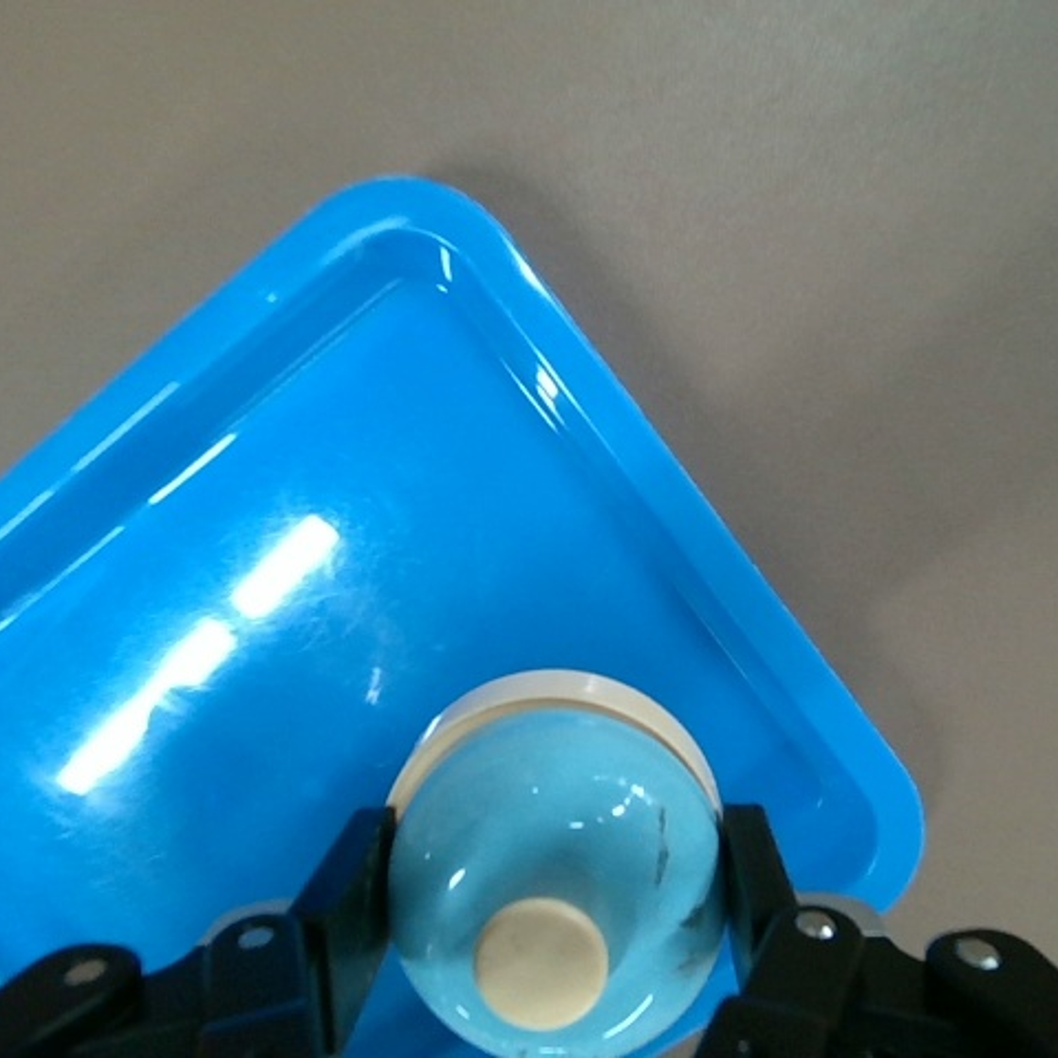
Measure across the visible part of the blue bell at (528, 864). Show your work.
Actual size ≈ 5.3 cm
Opposite edges: (389, 864), (719, 864)
Size in pixels = 719 − 389 = 330 px
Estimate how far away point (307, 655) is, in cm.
27.8
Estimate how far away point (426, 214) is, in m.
0.224
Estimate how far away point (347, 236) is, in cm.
22.4
